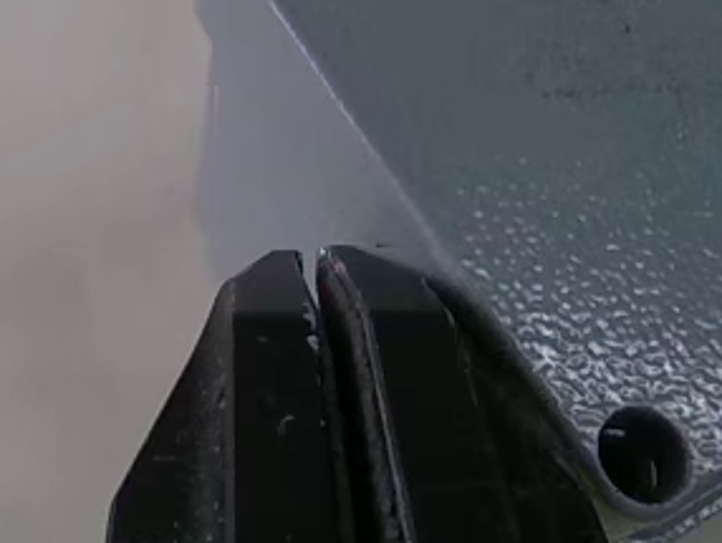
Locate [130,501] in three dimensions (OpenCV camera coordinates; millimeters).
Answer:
(-15, 15, 64)

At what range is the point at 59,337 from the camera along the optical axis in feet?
0.438

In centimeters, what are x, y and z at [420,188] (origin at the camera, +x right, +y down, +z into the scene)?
(0.5, -0.8, 9.1)

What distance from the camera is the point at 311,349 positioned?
77 millimetres

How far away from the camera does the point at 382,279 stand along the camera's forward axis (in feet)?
0.284

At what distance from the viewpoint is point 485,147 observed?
94 mm

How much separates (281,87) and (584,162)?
0.030 metres

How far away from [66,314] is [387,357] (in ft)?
0.243

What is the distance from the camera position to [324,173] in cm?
10.0

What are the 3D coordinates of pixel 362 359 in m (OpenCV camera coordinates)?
(0.000, 0.007, 0.077)

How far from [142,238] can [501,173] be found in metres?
0.067

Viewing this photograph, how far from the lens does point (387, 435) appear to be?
0.221 ft

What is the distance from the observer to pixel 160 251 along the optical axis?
0.143 meters

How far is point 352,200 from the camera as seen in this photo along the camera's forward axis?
0.319 feet

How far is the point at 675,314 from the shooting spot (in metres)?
0.090

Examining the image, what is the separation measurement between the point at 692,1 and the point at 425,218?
4.0cm
